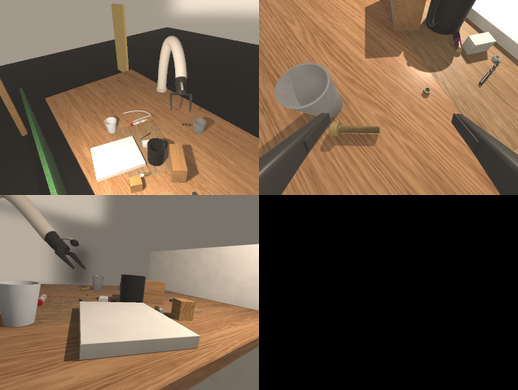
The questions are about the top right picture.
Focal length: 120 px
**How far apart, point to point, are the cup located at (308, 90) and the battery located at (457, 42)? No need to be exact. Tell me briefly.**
About 0.31 m, straight-line.

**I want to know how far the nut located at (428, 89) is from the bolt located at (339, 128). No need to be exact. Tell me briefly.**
approx 0.17 m

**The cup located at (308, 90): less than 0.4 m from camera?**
yes

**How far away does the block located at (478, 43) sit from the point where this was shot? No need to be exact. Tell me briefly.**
I'd estimate 0.25 m.

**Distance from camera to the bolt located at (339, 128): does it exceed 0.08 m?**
yes

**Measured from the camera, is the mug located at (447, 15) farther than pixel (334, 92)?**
yes

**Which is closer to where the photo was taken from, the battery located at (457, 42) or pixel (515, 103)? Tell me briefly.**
I'd say pixel (515, 103).

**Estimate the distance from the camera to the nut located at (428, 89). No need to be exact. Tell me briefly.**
The camera is 0.24 m from the nut located at (428, 89).

